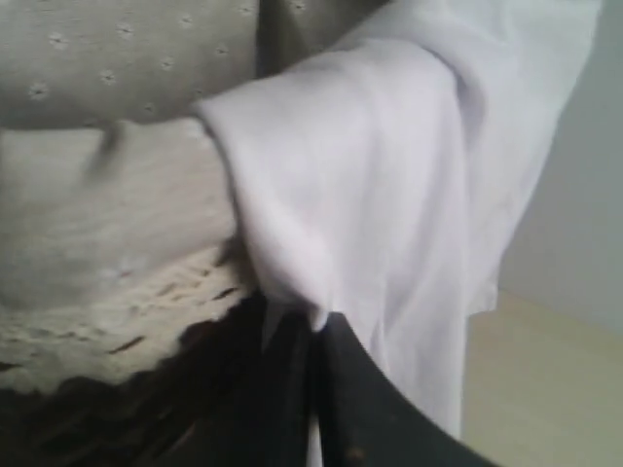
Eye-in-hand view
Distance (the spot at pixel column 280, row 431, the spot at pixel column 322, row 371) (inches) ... 1
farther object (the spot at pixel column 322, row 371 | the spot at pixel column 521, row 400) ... spot at pixel column 521, row 400
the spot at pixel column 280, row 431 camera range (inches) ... 3
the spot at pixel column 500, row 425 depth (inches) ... 18
